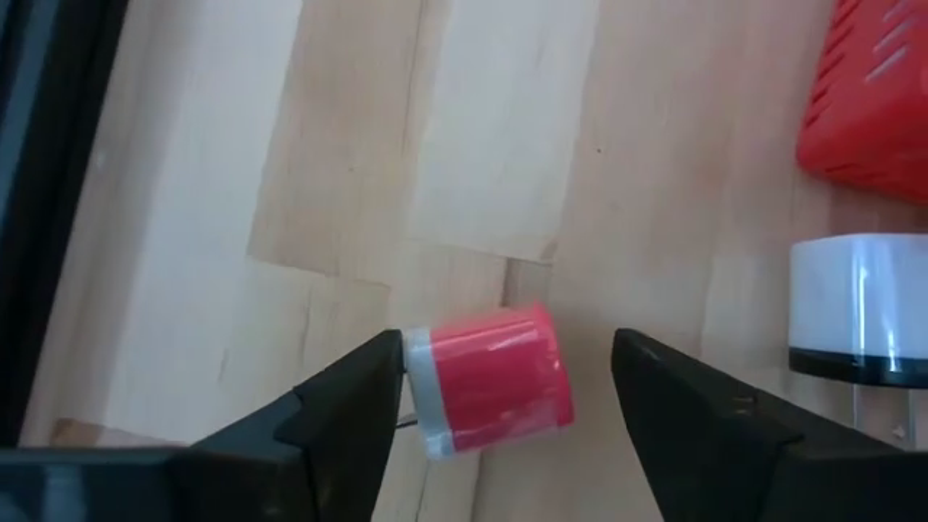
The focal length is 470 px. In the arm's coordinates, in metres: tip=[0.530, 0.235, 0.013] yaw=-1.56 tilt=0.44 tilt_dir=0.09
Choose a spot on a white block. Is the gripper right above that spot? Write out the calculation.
White block: at (863, 308)
Spot straight below the gripper: (511, 346)
Gap right in the image ≈ 0.079 m
Gap up in the image ≈ 0.008 m
Image right, in the arm's axes = (cos(yaw), sin(yaw)) = (cos(-1.56), sin(-1.56)) = (0.011, -1.000)
Image up, in the arm's axes = (-sin(yaw), cos(yaw)) = (1.000, 0.011)
Move = gap right × image right + gap up × image up = 0.079 × (0.011, -1.000) + 0.008 × (1.000, 0.011) = (0.009, -0.079) m
New position = tip + move = (0.530, 0.235) + (0.009, -0.079) = (0.539, 0.156) m
Length of the move = √(0.009² + (-0.079)²) = 0.080 m
Lined up (within 0.02 m)? 0.080 ≥ 0.02, so no
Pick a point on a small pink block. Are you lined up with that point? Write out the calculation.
Small pink block: at (490, 379)
Spot straight below the gripper: (511, 346)
Gap right in the image ≈ -0.005 m
Gap up in the image ≈ -0.006 m
Image right, in the arm's axes = (cos(yaw), sin(yaw)) = (cos(-1.56), sin(-1.56)) = (0.011, -1.000)
Image up, in the arm's axes = (-sin(yaw), cos(yaw)) = (1.000, 0.011)
Move = gap right × image right + gap up × image up = -0.005 × (0.011, -1.000) + (-0.006) × (1.000, 0.011) = (-0.006, 0.005) m
New position = tip + move = (0.530, 0.235) + (-0.006, 0.005) = (0.524, 0.240) m
Length of the move = √((-0.006)² + 0.005²) = 0.008 m
Lined up (within 0.02 m)? 0.008 < 0.02, so yes
